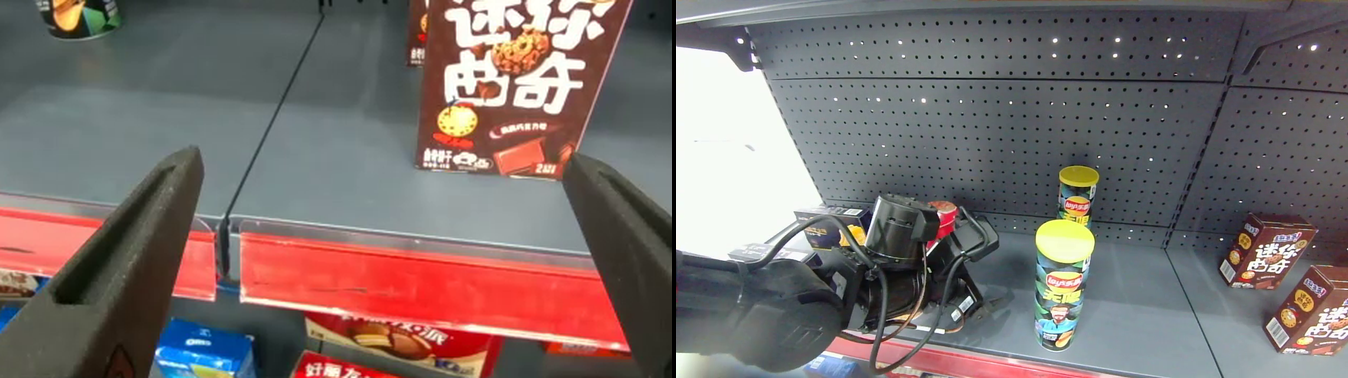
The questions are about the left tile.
What's the distance from my viewpoint to the blue pack at <206, 365> in cm? Use a full sentence.
=> The distance from the camera to the blue pack at <206, 365> comes out to 50.6 cm.
Tell which is farther away: the spot at <385, 110> or the spot at <569, 120>. Use a full sentence.
=> Given the spot at <385, 110> and the spot at <569, 120>, the farther one from the lens is the spot at <385, 110>.
Which would the camera see as farther away: the spot at <659, 340> or the spot at <120, 53>? Use a full sentence.
=> For the spot at <659, 340> versus the spot at <120, 53>, the deeper object is the spot at <120, 53>.
